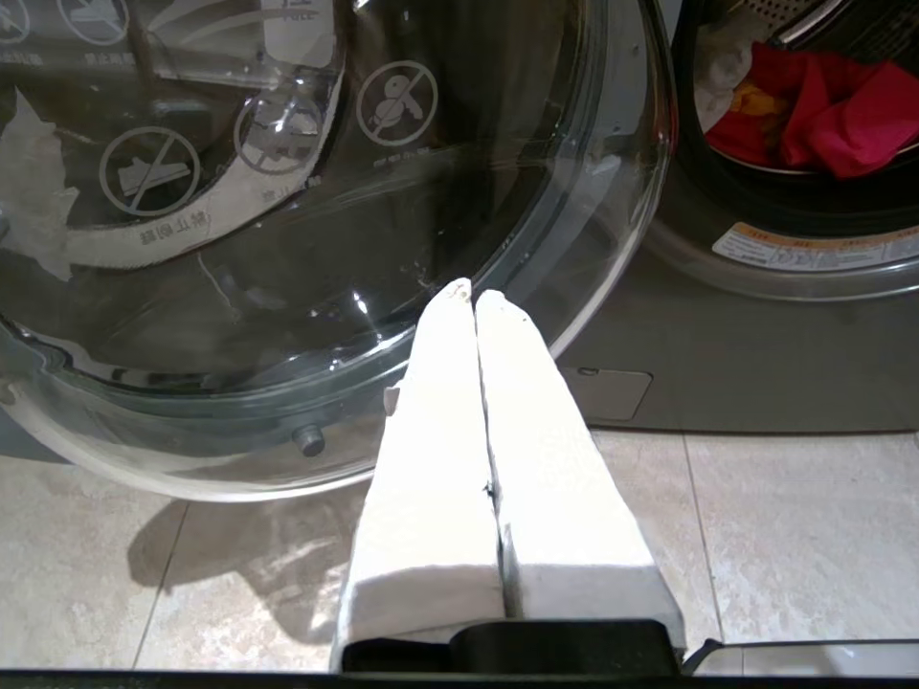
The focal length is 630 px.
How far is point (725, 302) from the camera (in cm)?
65.5
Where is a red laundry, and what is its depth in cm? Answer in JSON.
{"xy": [863, 111], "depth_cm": 62.0}
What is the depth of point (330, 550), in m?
0.781
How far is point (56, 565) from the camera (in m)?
0.776
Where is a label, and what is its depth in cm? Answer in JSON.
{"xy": [766, 250], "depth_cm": 63.5}
